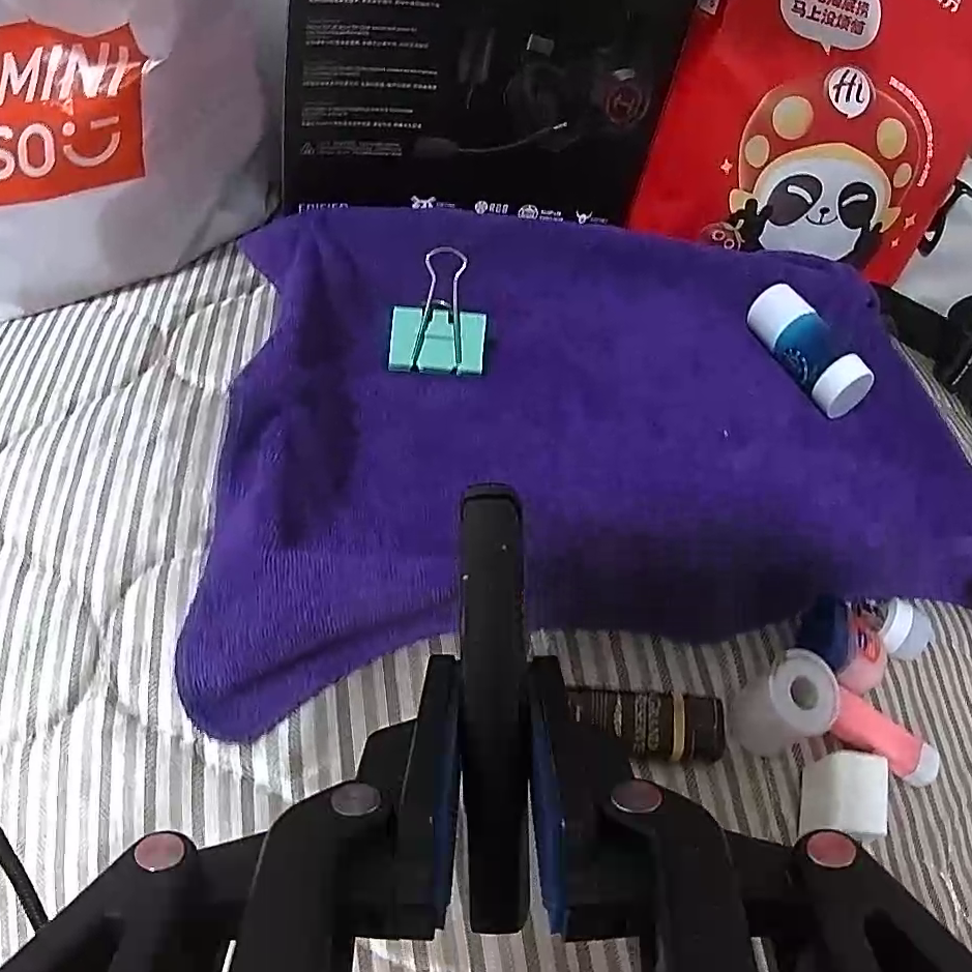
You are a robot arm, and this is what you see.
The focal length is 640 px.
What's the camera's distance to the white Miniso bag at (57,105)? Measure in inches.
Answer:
Roughly 6.8 in from the viewpoint.
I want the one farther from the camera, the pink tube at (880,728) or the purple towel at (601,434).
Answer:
The purple towel is farther.
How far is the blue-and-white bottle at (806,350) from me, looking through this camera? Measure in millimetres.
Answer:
299 mm, roughly.
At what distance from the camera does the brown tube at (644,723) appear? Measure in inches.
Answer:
It's roughly 7.6 in from the lens.
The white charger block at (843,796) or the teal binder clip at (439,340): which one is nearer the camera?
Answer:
The white charger block is the nearer one.
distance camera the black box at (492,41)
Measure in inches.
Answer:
The depth is 10.1 in.
